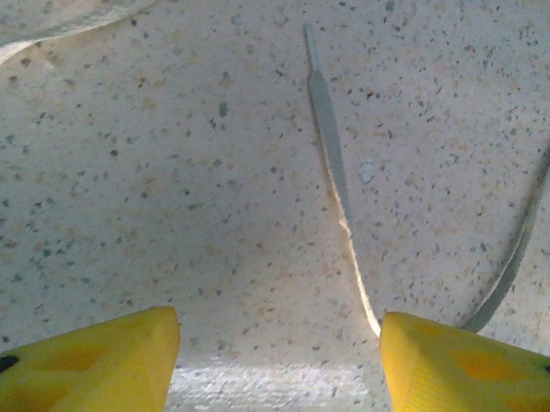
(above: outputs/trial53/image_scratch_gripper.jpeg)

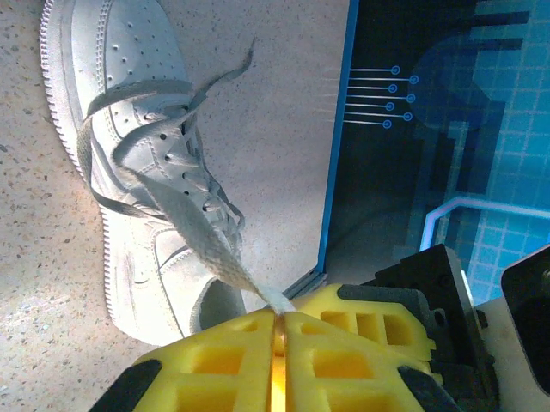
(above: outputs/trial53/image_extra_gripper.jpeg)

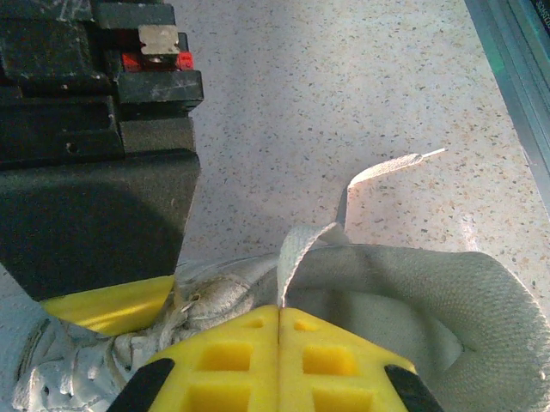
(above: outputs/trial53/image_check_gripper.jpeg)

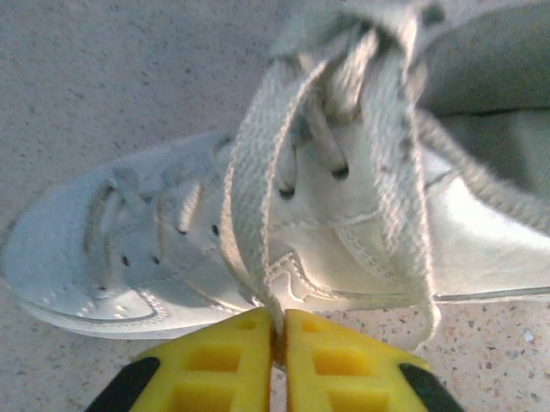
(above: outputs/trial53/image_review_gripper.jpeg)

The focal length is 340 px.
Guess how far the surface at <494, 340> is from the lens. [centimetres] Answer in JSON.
{"estimate_cm": 13.7}
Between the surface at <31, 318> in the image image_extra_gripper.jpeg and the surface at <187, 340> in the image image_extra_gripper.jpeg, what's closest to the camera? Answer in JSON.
{"estimate": "surface at <187, 340> in the image image_extra_gripper.jpeg"}
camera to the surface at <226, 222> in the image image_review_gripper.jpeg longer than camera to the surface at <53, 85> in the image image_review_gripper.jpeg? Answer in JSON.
{"estimate": false}
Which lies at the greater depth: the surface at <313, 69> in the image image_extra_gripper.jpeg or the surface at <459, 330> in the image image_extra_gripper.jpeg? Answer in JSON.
{"estimate": "surface at <313, 69> in the image image_extra_gripper.jpeg"}
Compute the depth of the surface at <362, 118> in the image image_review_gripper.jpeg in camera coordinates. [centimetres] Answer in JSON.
{"estimate_cm": 6.1}
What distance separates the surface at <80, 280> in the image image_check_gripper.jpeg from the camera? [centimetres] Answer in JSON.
{"estimate_cm": 8.8}
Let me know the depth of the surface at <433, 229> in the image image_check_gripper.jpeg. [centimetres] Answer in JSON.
{"estimate_cm": 22.2}
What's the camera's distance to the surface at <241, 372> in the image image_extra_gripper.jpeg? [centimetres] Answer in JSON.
{"estimate_cm": 6.1}
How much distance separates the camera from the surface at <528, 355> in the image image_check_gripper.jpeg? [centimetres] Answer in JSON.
{"estimate_cm": 8.4}
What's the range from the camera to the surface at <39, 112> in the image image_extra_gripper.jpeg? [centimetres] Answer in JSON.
{"estimate_cm": 20.8}
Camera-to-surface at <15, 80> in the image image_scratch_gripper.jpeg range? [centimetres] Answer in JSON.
{"estimate_cm": 10.7}
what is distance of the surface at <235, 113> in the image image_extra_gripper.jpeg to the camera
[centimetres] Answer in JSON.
{"estimate_cm": 38.6}
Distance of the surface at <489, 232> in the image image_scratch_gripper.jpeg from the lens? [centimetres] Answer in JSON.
{"estimate_cm": 16.0}
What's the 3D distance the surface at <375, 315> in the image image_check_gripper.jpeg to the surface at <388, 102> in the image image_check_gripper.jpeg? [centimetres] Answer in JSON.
{"estimate_cm": 18.8}
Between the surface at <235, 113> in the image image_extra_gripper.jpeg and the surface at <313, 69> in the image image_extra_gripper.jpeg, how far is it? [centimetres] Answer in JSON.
{"estimate_cm": 22.8}
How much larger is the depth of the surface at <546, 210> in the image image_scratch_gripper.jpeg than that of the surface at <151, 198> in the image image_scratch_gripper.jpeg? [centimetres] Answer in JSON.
{"estimate_cm": 5.0}
